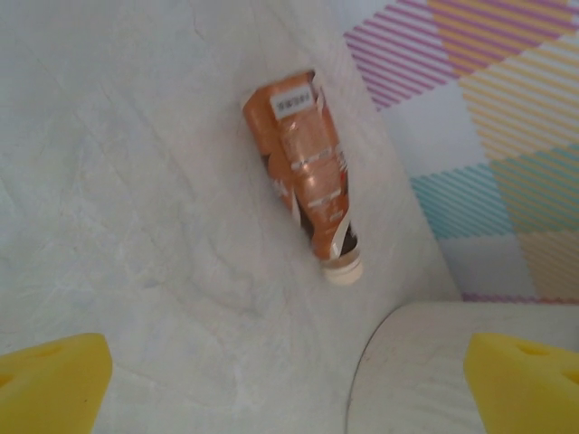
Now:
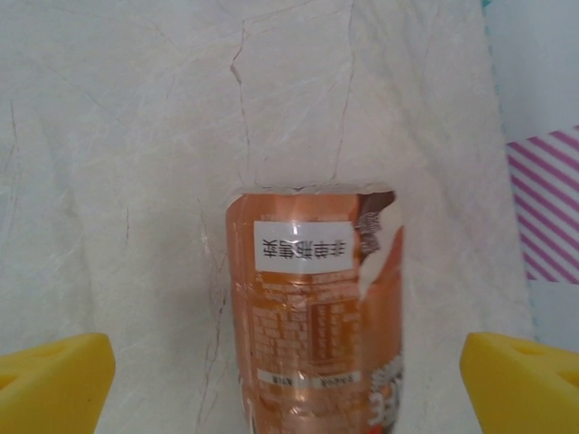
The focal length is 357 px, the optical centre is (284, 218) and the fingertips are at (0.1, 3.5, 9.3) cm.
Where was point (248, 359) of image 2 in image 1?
[284, 164]
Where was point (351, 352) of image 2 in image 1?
[325, 139]
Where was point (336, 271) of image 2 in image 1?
[309, 107]
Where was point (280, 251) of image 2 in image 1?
[286, 105]
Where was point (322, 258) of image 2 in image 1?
[303, 102]
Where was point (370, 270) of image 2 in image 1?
[320, 103]
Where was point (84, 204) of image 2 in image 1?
[161, 130]
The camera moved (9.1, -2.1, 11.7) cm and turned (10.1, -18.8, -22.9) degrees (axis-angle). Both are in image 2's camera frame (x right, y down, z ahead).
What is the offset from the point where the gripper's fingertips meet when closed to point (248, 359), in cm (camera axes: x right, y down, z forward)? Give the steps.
Match in image 1: (284, 164)
Lens distortion: small
With the camera's turn undone = (284, 164) rotated by (-10.1, 18.8, 22.9) degrees = (412, 254)
Parallax in x = 412 - 248 = 164 px
Pixels from centre = 412 - 284 = 128 px
Depth = (focal length * move right - pixels from centre * move ahead) / parallax = (357 * 9.1 - 128 * 11.7) / 164 = (3248.7 - 1497.6) / 164 = 1751.1 / 164 = 10.7 cm
Right of the camera = (x - centre x) * depth / focal length = (248 - 284) * 10.7 / 357 = -1.1 cm
Down from the camera = (y - centre y) * depth / focal length = (359 - 218) * 10.7 / 357 = 4.2 cm
Offset = (right, down, depth) - fingertips = (-1.1, 4.2, 10.7) - (0.1, 3.5, 9.3) = (-1.2, 0.7, 1.4) cm
Between the fingers? maybe
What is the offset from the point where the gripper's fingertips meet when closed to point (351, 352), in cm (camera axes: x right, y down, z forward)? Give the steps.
Match in image 1: (325, 139)
Lens distortion: small
With the camera's turn undone = (325, 139) rotated by (-10.1, 18.8, 22.9) degrees = (466, 246)
Parallax in x = 466 - 351 = 115 px
Pixels from centre = 466 - 284 = 182 px
Depth = (focal length * move right - pixels from centre * move ahead) / parallax = (357 * 9.1 - 182 * 11.7) / 115 = (3248.7 - 2129.4) / 115 = 1119.3 / 115 = 9.7 cm
Right of the camera = (x - centre x) * depth / focal length = (351 - 284) * 9.7 / 357 = 1.8 cm
Down from the camera = (y - centre y) * depth / focal length = (352 - 218) * 9.7 / 357 = 3.6 cm
Offset = (right, down, depth) - fingertips = (1.8, 3.6, 9.7) - (0.1, 3.5, 9.3) = (1.7, 0.1, 0.4) cm
Between the fingers? yes
